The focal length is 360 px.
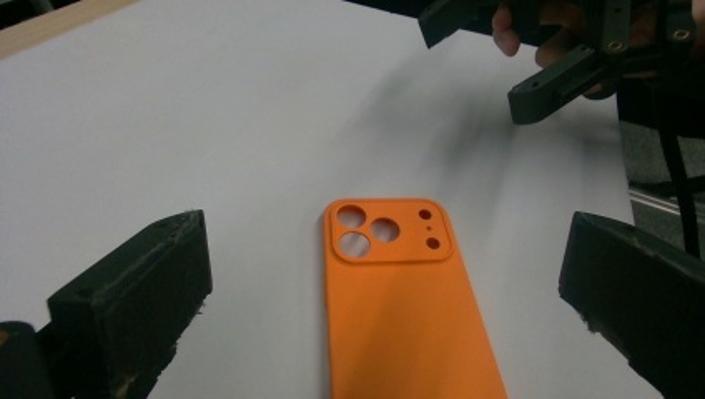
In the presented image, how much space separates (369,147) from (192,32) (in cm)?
22.9

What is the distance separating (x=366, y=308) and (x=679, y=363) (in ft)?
0.407

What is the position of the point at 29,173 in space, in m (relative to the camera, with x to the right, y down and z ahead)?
(-0.200, -0.016, 0.221)

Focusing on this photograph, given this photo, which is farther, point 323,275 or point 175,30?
point 175,30

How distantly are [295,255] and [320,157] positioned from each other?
3.20 inches

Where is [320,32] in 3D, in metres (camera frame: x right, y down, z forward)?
(-0.034, -0.174, 0.375)

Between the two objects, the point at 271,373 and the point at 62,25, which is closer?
the point at 271,373

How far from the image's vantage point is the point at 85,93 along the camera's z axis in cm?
27.7

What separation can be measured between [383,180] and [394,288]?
0.088 meters

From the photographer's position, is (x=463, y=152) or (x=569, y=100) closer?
(x=569, y=100)

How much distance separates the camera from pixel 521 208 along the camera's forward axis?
0.794ft

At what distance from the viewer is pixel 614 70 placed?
0.548 ft

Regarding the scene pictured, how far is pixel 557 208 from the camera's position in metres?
0.244

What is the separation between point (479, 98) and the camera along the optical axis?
12.71 inches

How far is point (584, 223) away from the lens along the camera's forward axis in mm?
78

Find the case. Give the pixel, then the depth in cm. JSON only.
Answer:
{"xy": [399, 300], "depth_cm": 17.6}

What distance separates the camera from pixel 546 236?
22.8cm

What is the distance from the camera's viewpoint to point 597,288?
0.247 feet
